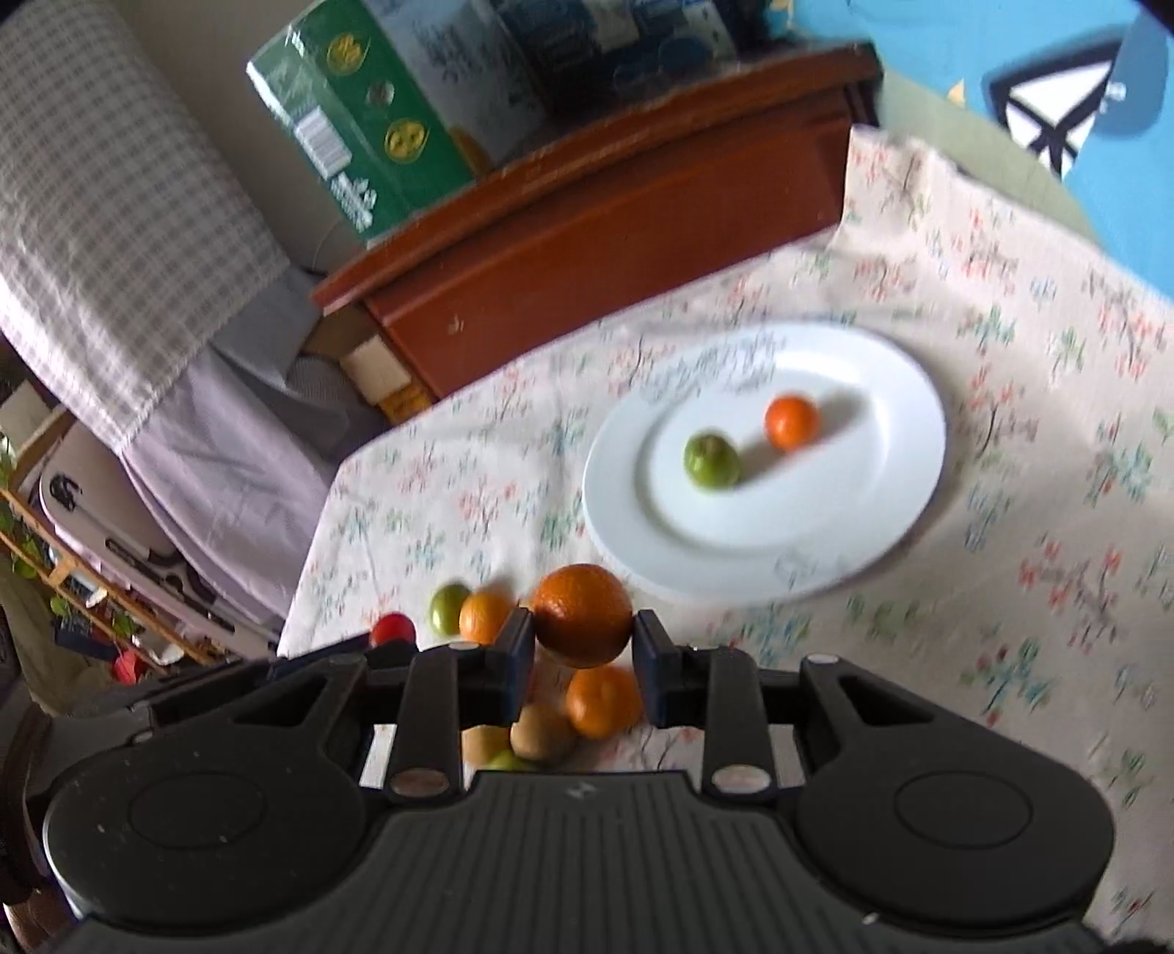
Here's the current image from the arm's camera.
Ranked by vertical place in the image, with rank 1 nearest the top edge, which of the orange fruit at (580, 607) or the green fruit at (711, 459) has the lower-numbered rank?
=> The green fruit.
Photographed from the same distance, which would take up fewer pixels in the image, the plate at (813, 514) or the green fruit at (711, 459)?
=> The green fruit.
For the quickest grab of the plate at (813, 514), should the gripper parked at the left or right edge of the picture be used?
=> Right.
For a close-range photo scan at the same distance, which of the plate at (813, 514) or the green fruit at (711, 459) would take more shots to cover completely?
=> The plate.
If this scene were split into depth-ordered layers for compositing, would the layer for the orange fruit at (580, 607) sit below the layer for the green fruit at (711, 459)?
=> No.
